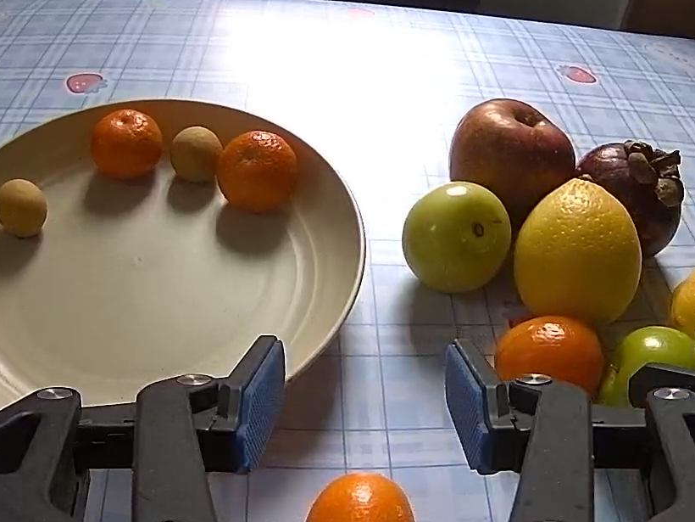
Which way would a fan aimed from the red apple at [511, 148] at the dark mangosteen push the air, right or left as seen by the camera?
A: right B: left
A
If the image were flipped only top to bottom, which side of the dark mangosteen would the red apple at [511, 148] be on, left or right?
A: right B: left
B
Gust hitting the green apple at [458, 236] on its outward-facing side: would it move left or right in the photo?
A: right B: left
B
